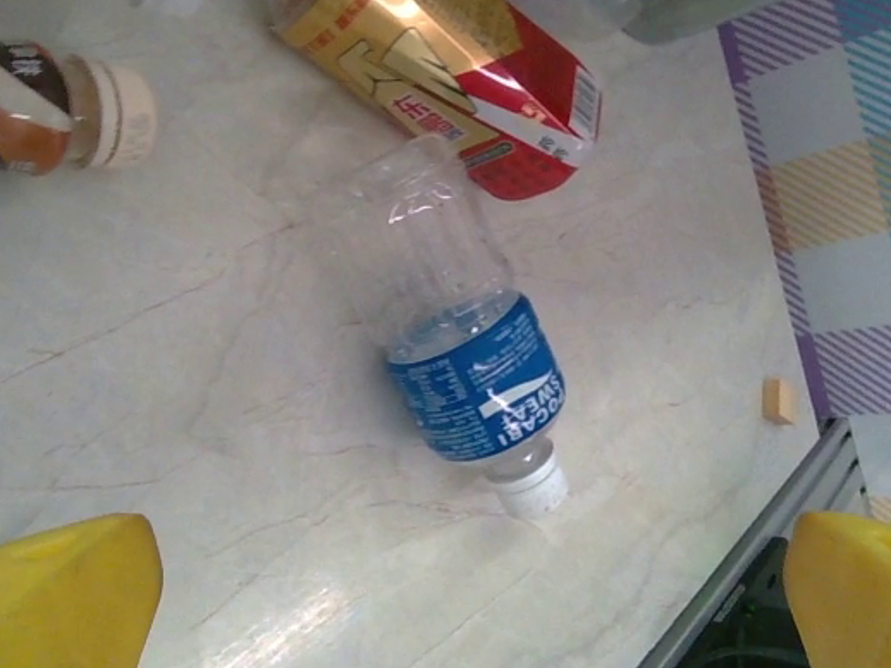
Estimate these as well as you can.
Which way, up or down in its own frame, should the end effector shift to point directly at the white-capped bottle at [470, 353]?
down
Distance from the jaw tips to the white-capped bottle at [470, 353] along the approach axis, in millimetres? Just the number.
146
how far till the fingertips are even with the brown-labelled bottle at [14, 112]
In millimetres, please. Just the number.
109
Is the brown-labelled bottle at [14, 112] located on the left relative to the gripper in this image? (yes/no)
yes
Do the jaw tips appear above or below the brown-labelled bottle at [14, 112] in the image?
below
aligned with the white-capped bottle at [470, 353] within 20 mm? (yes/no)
no
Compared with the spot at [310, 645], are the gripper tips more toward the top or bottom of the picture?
top
